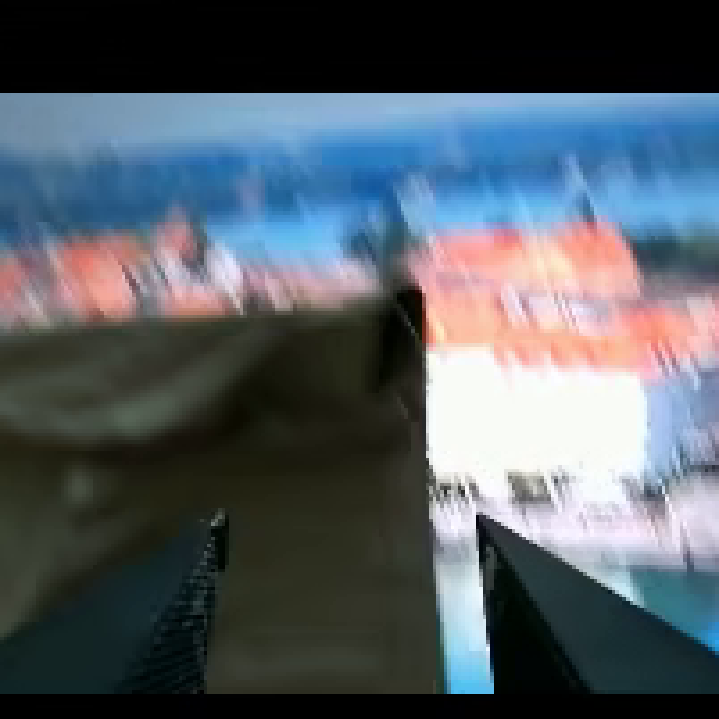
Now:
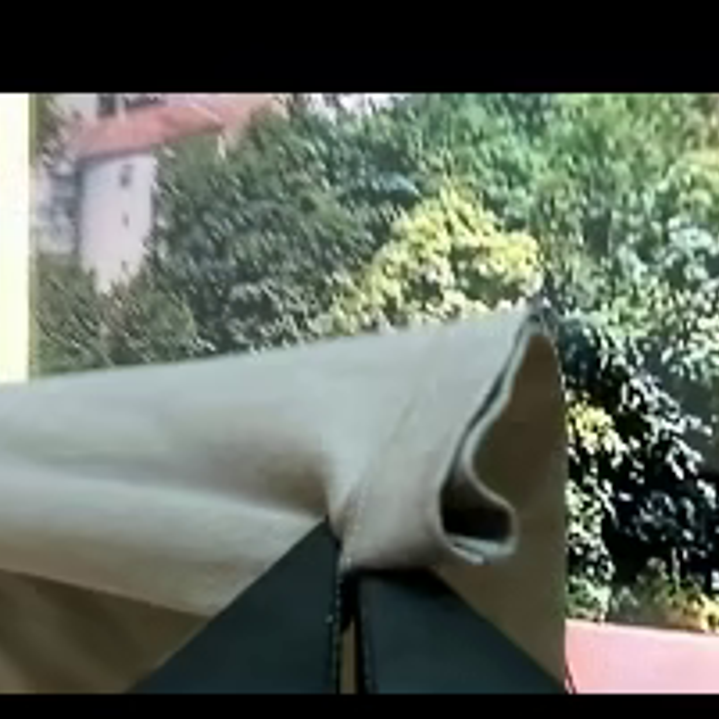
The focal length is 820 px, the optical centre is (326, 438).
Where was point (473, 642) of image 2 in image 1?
on the gripper
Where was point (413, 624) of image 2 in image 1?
on the gripper
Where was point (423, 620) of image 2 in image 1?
on the gripper
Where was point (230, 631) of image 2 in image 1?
on the gripper
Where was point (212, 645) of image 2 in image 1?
on the gripper
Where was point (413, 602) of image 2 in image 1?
on the gripper
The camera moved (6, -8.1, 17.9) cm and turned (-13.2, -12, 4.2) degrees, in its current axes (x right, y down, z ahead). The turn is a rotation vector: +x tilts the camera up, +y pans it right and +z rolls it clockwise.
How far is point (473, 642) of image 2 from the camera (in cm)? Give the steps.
Same point in image 1: it moves with the camera, so can't triangulate
Estimated depth ≈ 11.1 cm
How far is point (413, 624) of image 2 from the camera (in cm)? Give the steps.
Same point in image 1: it moves with the camera, so can't triangulate
Estimated depth ≈ 11.7 cm
